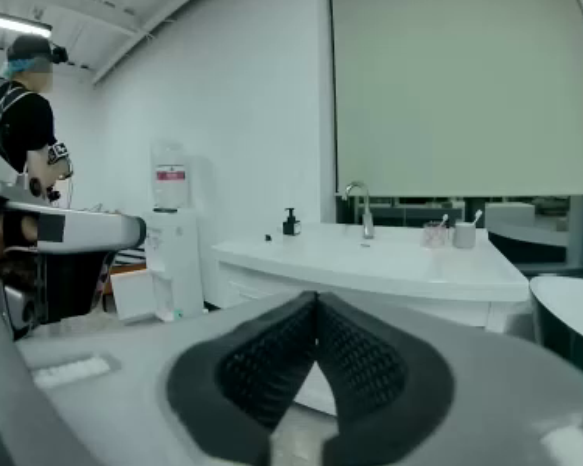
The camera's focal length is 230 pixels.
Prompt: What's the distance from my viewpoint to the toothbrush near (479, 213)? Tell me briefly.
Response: I'd estimate 0.72 m.

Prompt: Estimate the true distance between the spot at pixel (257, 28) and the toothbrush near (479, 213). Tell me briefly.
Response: 1.69 m

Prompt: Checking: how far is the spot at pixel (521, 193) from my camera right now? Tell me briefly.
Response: Maybe 0.84 m.

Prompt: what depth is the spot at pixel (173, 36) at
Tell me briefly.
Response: 1.70 m or so.

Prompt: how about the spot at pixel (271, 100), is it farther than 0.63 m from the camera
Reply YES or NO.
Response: YES

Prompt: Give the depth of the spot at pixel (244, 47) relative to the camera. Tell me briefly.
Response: The depth is 1.28 m.

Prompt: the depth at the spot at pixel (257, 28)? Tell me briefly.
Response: Approximately 1.20 m.

